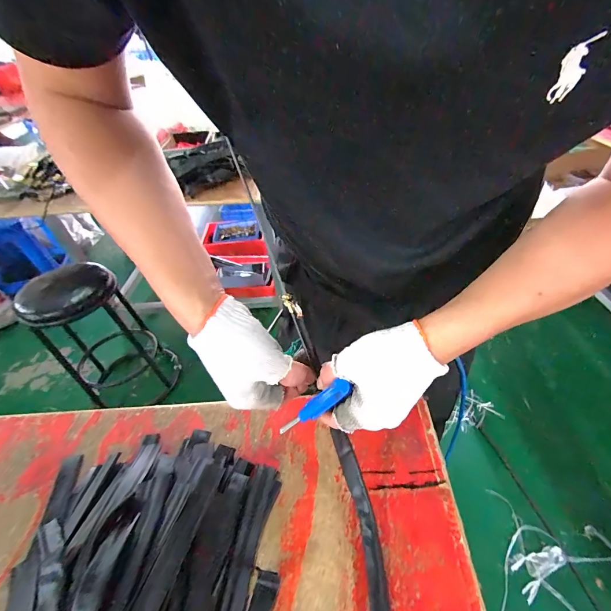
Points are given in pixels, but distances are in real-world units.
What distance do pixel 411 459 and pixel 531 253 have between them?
11.70 inches

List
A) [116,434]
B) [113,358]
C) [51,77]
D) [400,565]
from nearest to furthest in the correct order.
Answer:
[51,77]
[400,565]
[116,434]
[113,358]

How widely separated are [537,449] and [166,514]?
4.305 ft

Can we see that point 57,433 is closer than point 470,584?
No

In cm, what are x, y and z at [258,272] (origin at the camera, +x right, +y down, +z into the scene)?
(-23.1, -16.2, 179.4)

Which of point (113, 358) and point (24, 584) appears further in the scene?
point (113, 358)

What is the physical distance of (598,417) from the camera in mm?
1166

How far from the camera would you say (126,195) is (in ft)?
1.086

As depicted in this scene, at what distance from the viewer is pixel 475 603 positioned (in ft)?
0.981

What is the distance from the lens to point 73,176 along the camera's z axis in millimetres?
317

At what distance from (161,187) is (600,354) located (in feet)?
5.691

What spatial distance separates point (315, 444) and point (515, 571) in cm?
89.7

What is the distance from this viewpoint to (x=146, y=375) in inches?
58.95

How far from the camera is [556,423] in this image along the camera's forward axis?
118.5 cm

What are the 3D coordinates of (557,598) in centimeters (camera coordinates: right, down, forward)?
(69.7, 81.1, 78.8)

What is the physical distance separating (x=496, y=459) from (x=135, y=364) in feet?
5.257

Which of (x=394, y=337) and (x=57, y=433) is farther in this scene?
(x=57, y=433)

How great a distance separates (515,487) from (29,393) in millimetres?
2015

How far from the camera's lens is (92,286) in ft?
4.007

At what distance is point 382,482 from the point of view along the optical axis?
1.314 ft

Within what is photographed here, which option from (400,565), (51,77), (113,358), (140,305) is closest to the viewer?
(51,77)

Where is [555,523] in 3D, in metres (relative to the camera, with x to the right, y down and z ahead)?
(0.785, 0.686, 0.914)

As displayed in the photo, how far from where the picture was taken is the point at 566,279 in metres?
0.254
